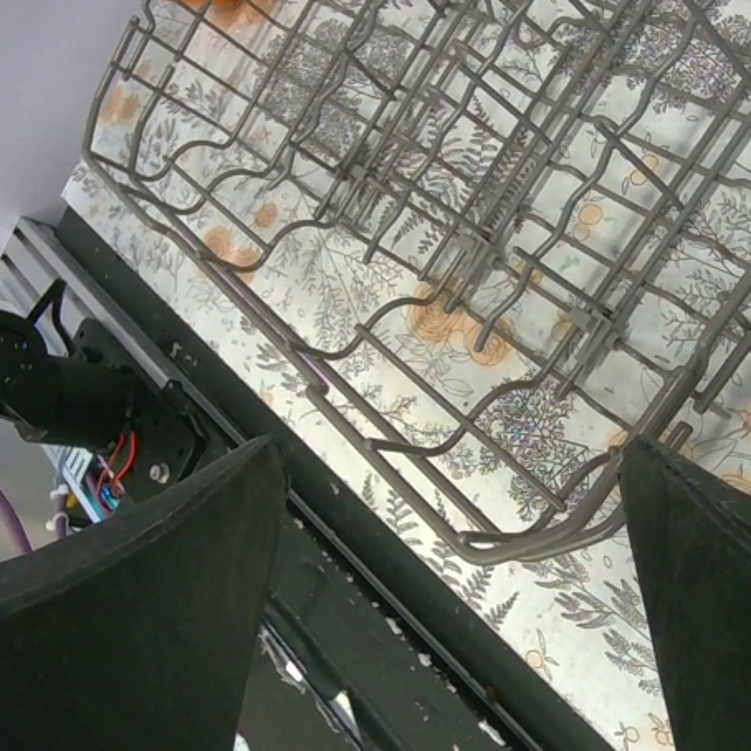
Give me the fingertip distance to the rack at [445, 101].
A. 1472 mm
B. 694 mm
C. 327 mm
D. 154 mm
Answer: C. 327 mm
